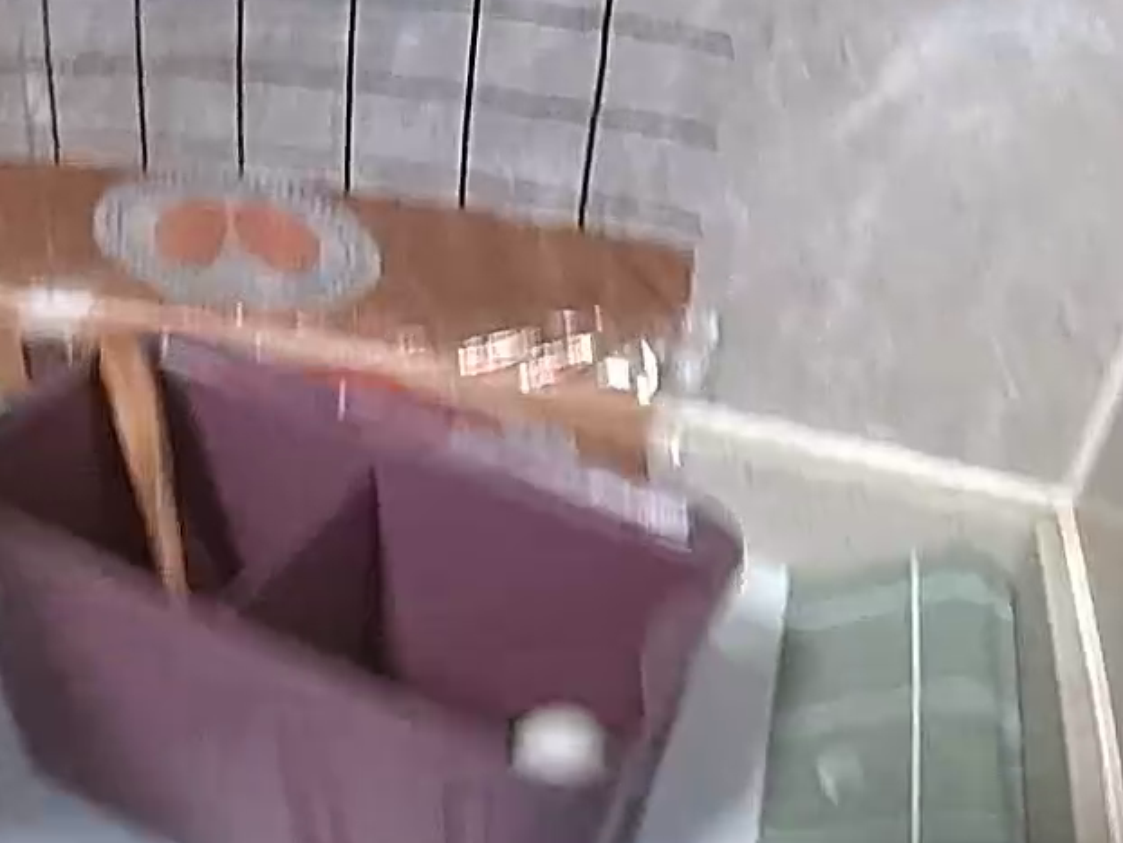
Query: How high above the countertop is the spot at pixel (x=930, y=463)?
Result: 5.4 centimeters
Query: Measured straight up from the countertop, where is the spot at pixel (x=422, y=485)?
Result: 9.3 centimeters
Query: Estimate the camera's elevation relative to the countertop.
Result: 26.7 centimeters
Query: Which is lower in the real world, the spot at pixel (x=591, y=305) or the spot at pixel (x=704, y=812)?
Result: the spot at pixel (x=704, y=812)
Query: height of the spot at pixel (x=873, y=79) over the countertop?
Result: 18.3 centimeters
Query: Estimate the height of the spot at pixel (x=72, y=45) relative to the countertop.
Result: 16.0 centimeters
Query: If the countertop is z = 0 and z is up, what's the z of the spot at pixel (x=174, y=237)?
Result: 8.6 centimeters
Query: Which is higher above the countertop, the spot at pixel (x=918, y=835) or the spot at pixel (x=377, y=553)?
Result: the spot at pixel (x=377, y=553)
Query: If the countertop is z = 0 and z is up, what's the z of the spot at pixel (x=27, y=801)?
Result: 0.0 centimeters
